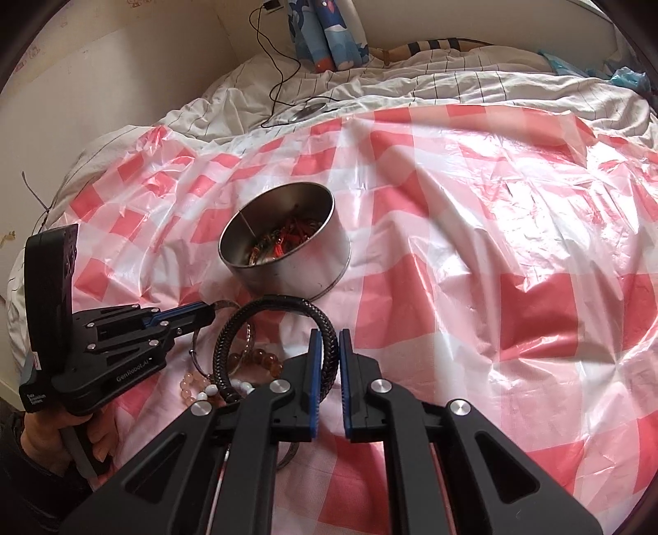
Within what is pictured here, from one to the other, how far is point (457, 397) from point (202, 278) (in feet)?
0.818

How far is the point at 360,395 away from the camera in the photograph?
7.5 cm

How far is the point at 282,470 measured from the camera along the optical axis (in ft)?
0.371

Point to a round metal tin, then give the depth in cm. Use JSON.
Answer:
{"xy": [296, 268], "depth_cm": 16.1}

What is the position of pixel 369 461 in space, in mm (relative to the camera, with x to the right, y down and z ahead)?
(20, 93, 101)

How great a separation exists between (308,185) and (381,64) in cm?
74.3

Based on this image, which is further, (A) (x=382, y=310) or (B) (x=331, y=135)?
(B) (x=331, y=135)

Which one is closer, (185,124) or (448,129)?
(448,129)

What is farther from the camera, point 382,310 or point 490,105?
point 490,105

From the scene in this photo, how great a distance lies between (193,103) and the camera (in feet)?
1.680

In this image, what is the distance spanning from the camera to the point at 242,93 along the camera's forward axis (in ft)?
1.899

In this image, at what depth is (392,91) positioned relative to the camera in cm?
48.0

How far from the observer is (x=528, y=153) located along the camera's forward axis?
0.208 meters

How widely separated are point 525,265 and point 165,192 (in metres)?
0.520

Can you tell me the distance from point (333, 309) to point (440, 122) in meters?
0.298

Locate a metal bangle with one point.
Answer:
(249, 334)

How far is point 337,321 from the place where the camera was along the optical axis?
164mm

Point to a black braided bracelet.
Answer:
(288, 301)

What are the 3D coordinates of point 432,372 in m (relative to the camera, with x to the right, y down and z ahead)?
(0.046, 0.043, 0.102)

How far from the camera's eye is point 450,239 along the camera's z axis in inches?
6.50
